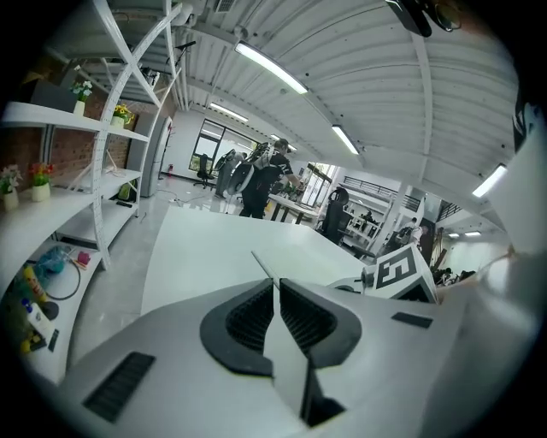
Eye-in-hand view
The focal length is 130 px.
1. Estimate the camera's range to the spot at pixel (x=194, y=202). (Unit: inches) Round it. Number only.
105
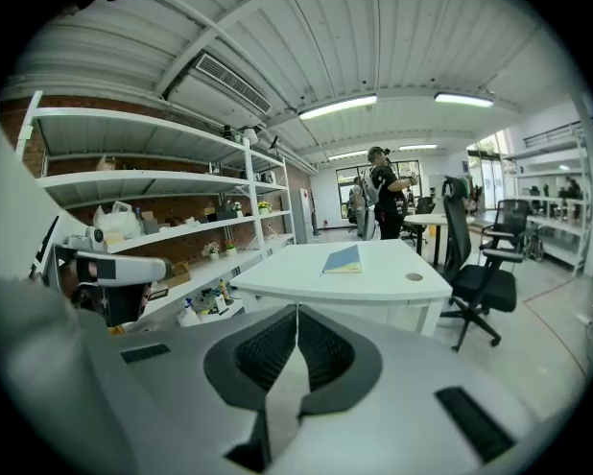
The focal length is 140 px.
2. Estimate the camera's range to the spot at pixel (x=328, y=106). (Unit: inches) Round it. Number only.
64
